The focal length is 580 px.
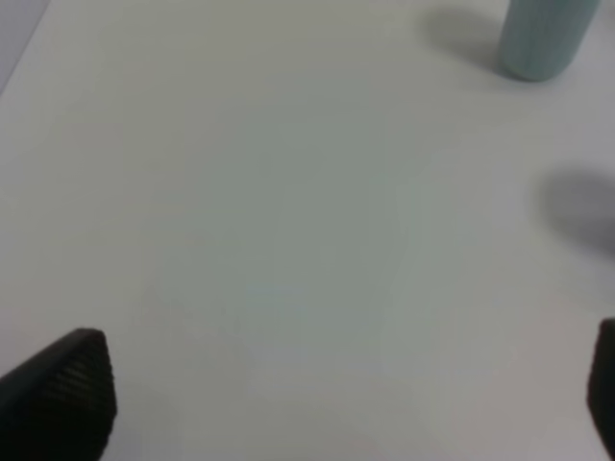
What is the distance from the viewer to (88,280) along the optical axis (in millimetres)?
352

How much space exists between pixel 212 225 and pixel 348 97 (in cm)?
14.7

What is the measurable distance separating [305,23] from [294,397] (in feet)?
1.040

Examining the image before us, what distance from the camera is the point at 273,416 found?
306 mm

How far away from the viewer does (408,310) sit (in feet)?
1.113

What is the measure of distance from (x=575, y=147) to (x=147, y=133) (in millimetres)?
300

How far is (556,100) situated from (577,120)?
0.023 meters

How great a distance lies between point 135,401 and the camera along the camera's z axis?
1.022ft

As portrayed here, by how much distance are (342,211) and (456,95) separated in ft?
0.455

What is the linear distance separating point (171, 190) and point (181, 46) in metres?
0.148

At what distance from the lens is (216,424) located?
0.995 ft

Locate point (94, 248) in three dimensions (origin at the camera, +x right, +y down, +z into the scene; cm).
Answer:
(-13.2, 1.3, 36.6)

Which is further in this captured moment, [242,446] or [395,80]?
[395,80]

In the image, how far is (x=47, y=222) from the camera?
1.240 ft

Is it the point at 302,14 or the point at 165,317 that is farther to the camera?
the point at 302,14

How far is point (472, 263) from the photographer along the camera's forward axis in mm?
356

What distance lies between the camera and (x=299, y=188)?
1.283 ft

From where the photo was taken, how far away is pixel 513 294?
0.344 metres

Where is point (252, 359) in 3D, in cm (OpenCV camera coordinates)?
(-3.0, 7.3, 32.4)

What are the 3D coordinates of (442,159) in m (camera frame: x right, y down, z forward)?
(0.094, -0.046, 0.403)

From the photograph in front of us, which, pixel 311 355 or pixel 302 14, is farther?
pixel 302 14
